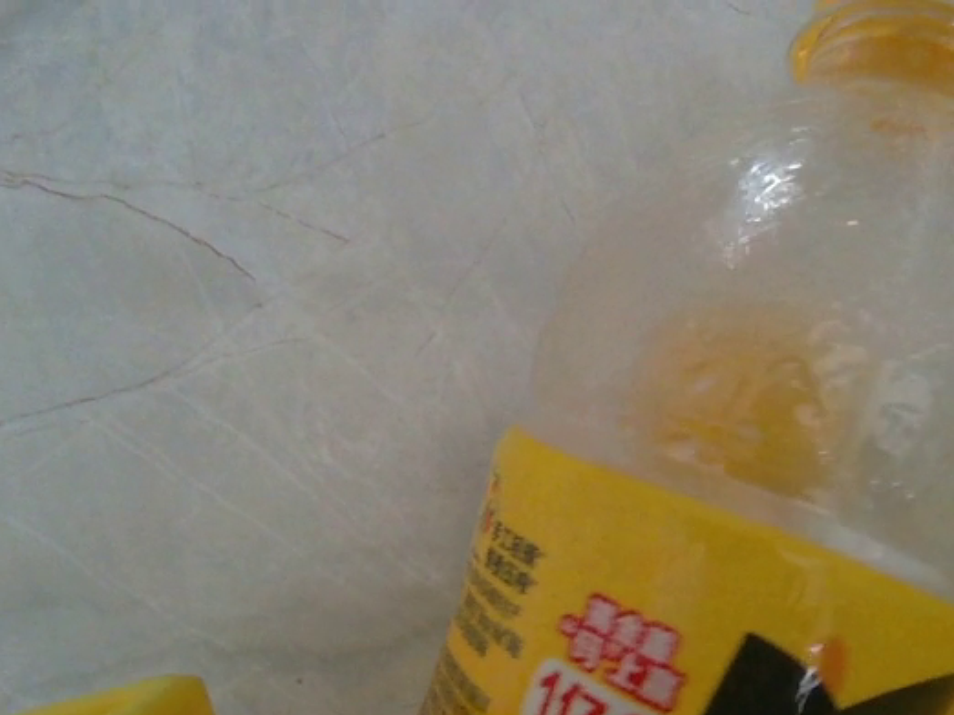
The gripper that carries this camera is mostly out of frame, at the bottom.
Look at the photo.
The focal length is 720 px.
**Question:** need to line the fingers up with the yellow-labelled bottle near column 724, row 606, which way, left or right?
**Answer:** Right.

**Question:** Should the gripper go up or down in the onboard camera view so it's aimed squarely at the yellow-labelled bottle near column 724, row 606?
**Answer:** Up.

